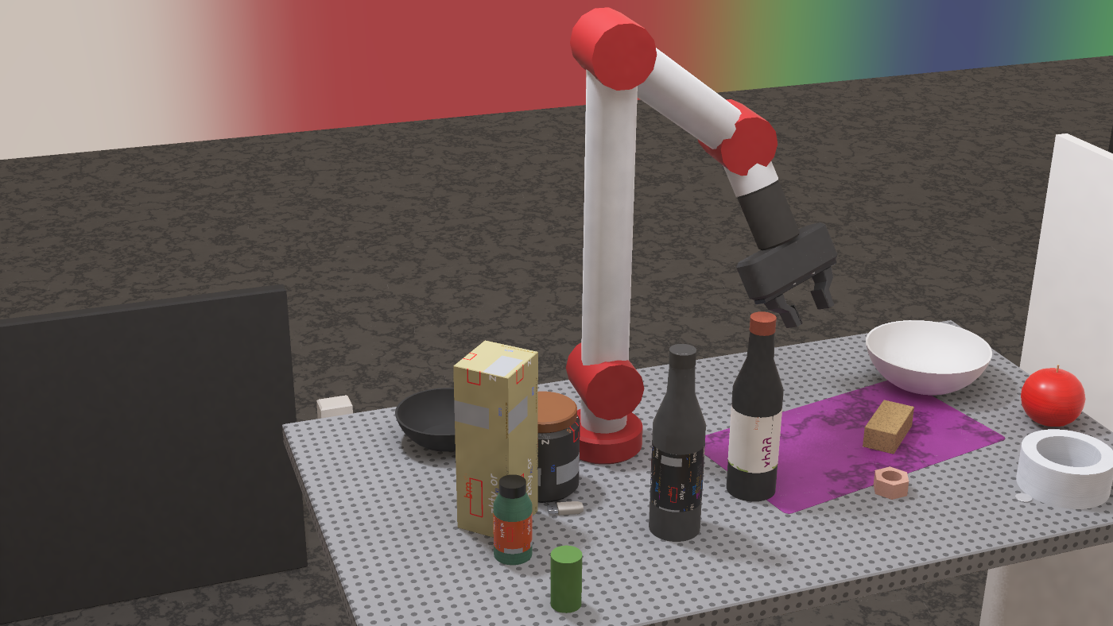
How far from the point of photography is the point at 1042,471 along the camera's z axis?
1.724 m

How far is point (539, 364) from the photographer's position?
4.126 m

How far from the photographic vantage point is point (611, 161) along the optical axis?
1.666 metres

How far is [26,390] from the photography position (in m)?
2.816

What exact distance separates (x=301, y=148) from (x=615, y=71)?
176.75 inches

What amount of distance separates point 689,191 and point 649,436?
12.083 ft

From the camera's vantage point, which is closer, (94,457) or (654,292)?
(94,457)

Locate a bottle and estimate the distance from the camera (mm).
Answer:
(677,453), 1606 mm

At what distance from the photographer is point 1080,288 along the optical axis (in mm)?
2155

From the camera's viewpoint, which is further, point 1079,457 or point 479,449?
point 1079,457

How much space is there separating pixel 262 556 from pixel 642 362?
1.392 m

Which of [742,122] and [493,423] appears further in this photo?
[742,122]

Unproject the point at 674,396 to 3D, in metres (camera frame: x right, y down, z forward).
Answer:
(0.131, 0.093, 1.595)

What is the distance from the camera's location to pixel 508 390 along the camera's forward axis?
157.0 centimetres

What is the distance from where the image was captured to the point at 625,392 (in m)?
1.782

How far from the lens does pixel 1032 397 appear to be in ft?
6.186

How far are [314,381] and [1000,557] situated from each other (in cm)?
264.5

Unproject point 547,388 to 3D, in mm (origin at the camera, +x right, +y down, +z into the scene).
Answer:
(-13, 105, 2000)

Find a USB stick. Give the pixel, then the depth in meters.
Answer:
(566,508), 1.700 meters
